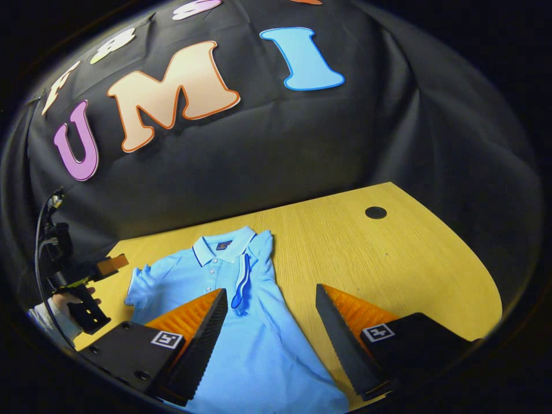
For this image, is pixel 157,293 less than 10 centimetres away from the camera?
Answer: no
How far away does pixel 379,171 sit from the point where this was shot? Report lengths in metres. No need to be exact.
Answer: 0.53 metres
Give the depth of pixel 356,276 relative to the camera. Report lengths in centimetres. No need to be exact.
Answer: 27 centimetres
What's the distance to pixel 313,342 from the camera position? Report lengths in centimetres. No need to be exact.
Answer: 18 centimetres
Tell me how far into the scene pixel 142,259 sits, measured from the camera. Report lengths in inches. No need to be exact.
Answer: 16 inches
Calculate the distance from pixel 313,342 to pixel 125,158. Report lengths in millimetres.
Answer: 624 millimetres
